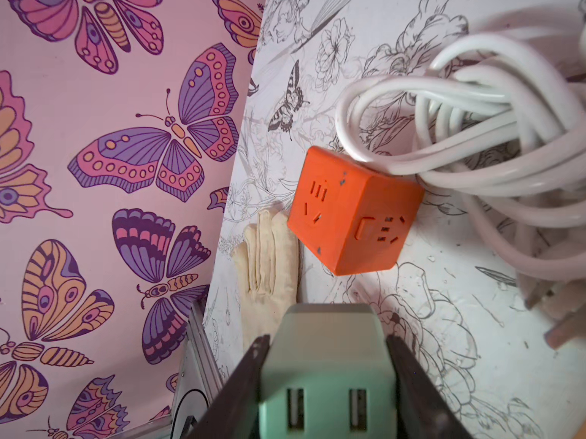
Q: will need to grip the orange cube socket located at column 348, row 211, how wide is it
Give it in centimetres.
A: 8.1 cm
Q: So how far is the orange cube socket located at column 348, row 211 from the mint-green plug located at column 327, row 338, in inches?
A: 2.7 in
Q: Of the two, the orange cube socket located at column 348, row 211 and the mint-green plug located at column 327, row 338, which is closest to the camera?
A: The mint-green plug
